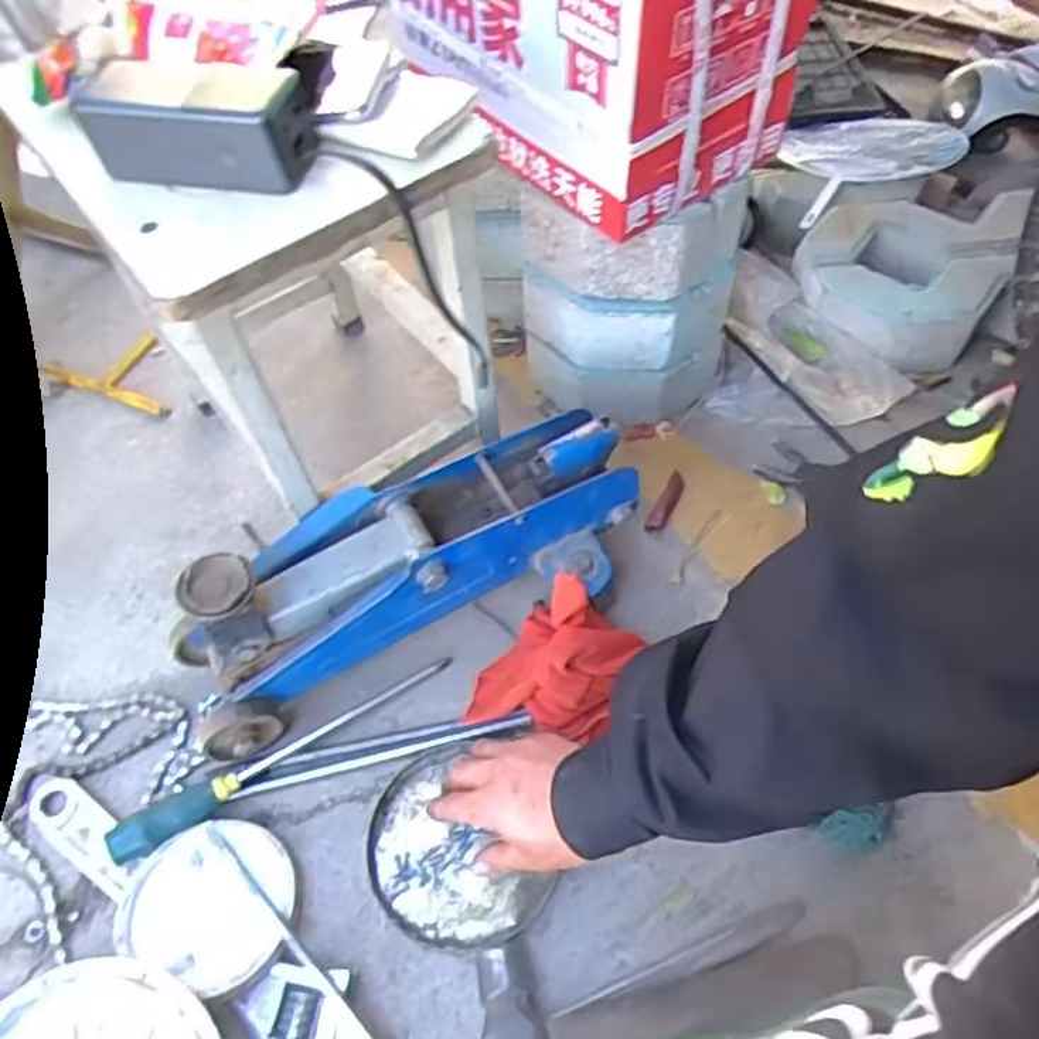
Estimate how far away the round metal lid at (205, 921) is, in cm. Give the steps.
Endpoints: (260, 825), (173, 975)
Physical span: about 12.8 cm
Apparent span = sqrt((260 - 173)^2 + (975 - 825)^2) = 173 px
Focal length: about 790 px
Distance from the camera = focal length * physical span / apparent span = 790 * 12.8 / 173 = 58.5 cm
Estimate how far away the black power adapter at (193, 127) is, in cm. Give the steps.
Endpoints: (72, 115), (317, 135)
Physical span: about 14.8 cm
Apparent span = sqrt((317 - 72)^2 + (135 - 115)^2) = 246 px
Distance from the camera = focal length * physical span / apparent span = 790 * 14.8 / 246 = 47.5 cm
